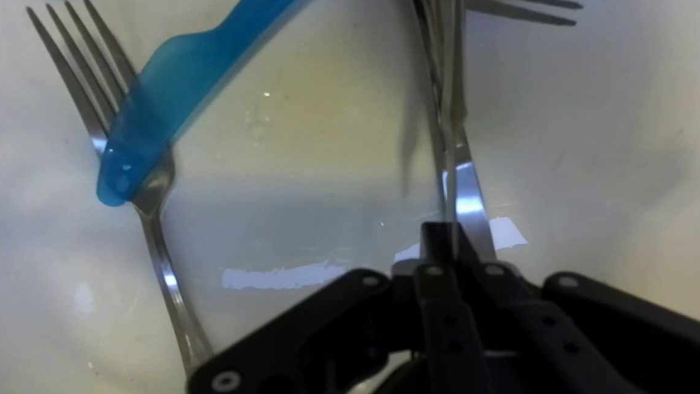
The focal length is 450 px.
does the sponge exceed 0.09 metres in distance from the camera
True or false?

sponge not found

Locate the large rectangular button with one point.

no large rectangular button in this image

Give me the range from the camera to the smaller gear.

no smaller gear in view

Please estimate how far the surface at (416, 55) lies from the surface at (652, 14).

0.110 metres

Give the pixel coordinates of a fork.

(158, 190)

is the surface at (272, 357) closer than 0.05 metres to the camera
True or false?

false

